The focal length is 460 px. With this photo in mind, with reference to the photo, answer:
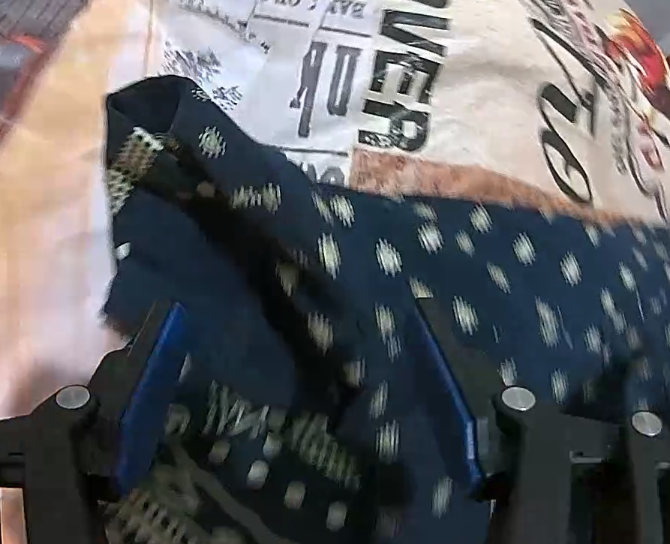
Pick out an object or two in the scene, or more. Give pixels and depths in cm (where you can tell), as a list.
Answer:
- navy garment [483, 279]
- newspaper-print blanket [371, 24]: 23.8 cm

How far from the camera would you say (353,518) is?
0.176 meters

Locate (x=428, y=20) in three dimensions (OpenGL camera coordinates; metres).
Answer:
(0.058, 0.146, -0.241)

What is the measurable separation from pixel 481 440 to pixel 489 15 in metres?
0.270

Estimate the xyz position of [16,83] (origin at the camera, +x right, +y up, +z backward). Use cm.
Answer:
(-15.6, 8.6, -17.2)

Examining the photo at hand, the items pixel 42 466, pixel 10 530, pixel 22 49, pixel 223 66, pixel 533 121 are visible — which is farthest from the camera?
pixel 533 121

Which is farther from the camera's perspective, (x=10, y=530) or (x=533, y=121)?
(x=533, y=121)

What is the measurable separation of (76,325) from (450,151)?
220mm

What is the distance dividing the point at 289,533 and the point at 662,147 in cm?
43.3

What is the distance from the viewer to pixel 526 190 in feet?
0.865

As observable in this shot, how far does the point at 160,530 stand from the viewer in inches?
6.59

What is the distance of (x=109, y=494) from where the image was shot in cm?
6.6

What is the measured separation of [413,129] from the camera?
10.09 inches

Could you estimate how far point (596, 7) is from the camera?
38.7 cm

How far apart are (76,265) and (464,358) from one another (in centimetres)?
17.5

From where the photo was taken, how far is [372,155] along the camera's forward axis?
24.8cm

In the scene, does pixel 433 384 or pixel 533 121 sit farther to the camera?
pixel 533 121

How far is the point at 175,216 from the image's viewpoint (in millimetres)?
191
